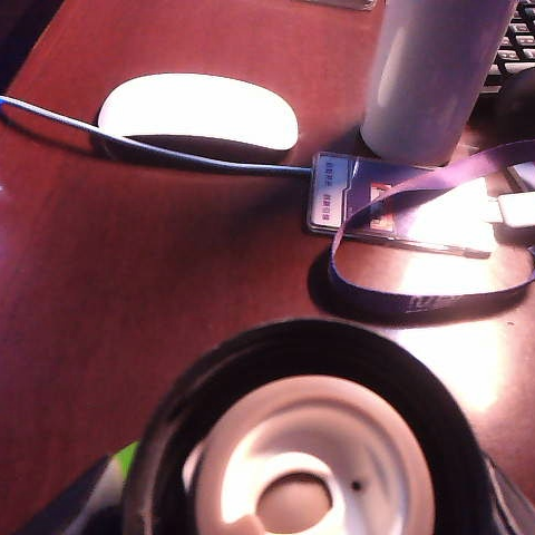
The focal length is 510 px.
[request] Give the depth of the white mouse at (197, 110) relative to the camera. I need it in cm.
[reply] roughly 29.6 centimeters
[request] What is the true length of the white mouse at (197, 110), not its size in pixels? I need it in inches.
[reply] roughly 4.5 inches
